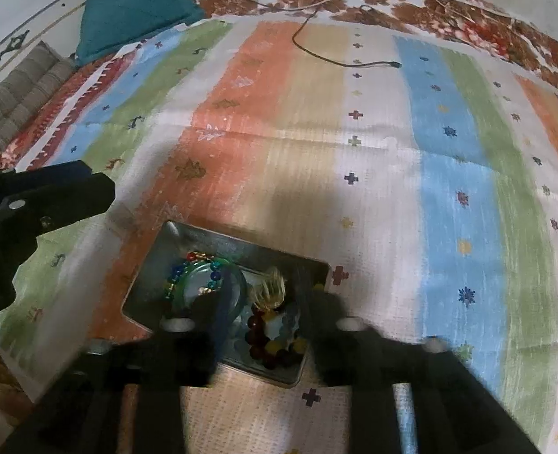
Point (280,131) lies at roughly 35cm from the camera.
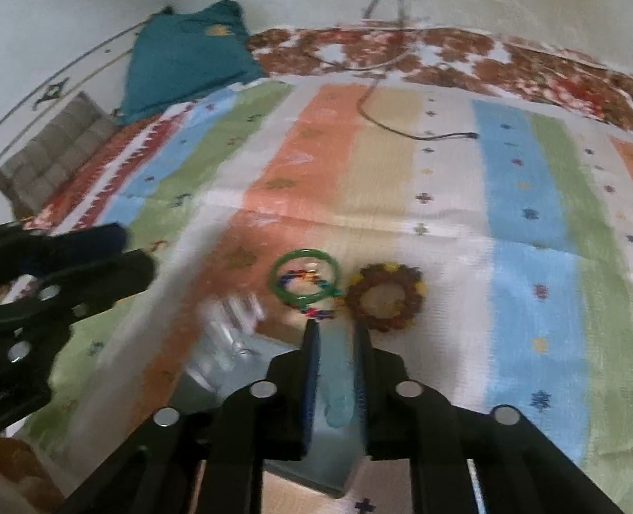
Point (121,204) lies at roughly 47cm from the camera.
